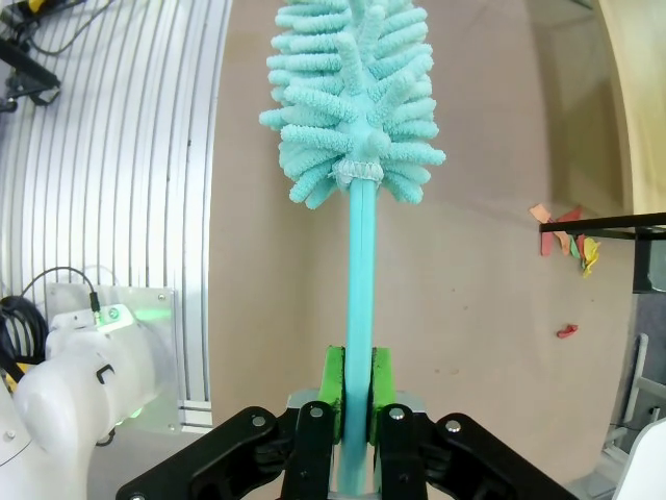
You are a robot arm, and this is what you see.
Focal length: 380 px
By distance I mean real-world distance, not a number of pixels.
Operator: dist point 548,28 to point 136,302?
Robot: 71.9 centimetres.
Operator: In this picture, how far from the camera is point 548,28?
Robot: 37.3 centimetres.
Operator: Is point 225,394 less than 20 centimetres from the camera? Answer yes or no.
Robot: No.
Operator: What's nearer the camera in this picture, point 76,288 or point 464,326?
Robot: Point 464,326.
